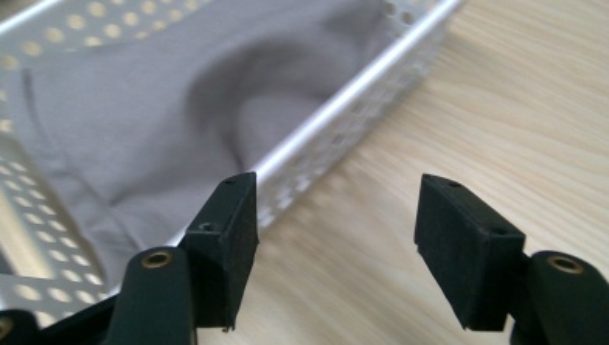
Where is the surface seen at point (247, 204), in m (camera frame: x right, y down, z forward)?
(-0.015, 0.008, 0.088)

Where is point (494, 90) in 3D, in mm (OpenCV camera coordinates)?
(129, -55, 227)

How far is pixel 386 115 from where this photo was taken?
0.739ft

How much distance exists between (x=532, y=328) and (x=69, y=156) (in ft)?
0.817

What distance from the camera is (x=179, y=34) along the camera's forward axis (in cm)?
24.9

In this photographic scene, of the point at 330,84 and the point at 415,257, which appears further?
the point at 330,84

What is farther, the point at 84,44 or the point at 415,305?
the point at 84,44

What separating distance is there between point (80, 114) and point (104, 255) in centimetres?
9.9

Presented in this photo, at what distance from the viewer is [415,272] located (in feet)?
0.590

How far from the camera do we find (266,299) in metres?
0.180

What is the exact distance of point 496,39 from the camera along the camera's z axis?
0.248 m

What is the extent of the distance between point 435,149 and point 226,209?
168mm

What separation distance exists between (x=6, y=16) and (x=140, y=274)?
37.6 centimetres

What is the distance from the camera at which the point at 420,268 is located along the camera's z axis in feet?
0.593

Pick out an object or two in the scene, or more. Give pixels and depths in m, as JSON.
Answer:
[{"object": "cloth", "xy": [154, 101], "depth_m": 0.221}]

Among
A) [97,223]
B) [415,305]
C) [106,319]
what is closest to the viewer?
[106,319]

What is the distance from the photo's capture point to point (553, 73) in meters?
0.229

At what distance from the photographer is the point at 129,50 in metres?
0.245
